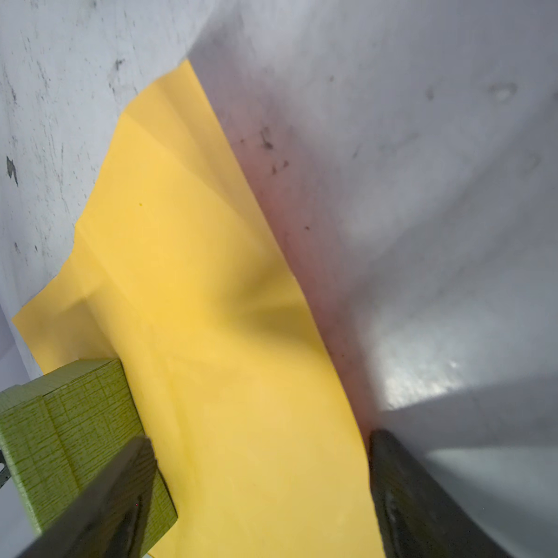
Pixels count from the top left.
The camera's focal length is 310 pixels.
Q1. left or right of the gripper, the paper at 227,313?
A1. Hmm, left.

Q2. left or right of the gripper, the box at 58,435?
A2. Hmm, left.

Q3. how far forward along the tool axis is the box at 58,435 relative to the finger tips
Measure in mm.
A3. Approx. 77 mm.

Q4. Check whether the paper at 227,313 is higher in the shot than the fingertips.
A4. Yes.

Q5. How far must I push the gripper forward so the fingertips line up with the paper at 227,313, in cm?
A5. 3.2 cm or so.

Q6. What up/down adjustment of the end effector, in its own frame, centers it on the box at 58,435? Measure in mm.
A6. It's 95 mm down in the gripper's frame.

